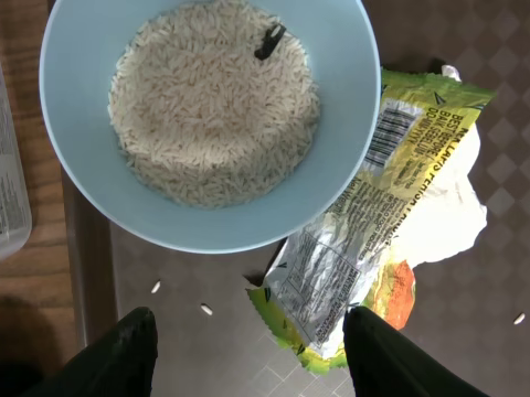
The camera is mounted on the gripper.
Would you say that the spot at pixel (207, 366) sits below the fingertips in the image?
Yes.
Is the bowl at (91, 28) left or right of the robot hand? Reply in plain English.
Relative to my fingers, the bowl at (91, 28) is on my left.
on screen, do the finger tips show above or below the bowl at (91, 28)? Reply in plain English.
The finger tips appear below the bowl at (91, 28) in the shot.
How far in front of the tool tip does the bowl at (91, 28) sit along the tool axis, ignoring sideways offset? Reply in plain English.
The approach-axis offset between the TCP and the bowl at (91, 28) is 8.2 centimetres.
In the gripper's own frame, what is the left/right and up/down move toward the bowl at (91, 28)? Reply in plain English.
The alignment correction needed for the bowl at (91, 28) in the gripper's frame is 6.1 centimetres left and 7.1 centimetres up.
